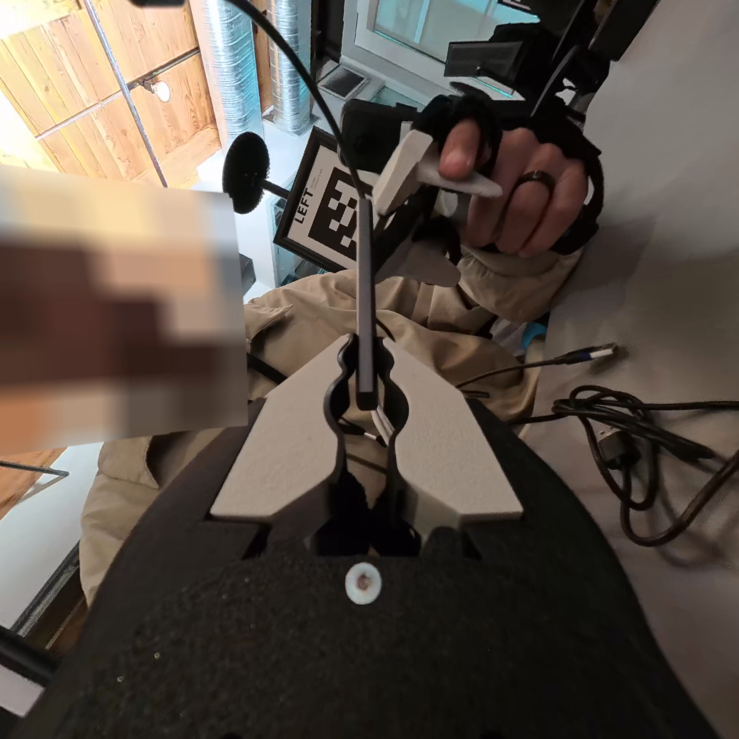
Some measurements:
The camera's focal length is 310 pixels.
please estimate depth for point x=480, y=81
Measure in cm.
383.7 centimeters
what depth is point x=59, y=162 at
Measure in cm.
226.2 centimeters
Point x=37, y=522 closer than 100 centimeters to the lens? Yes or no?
no
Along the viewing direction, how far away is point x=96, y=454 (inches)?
125.0 inches
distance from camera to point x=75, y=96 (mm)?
2186 millimeters
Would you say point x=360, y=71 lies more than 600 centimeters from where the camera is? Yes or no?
no
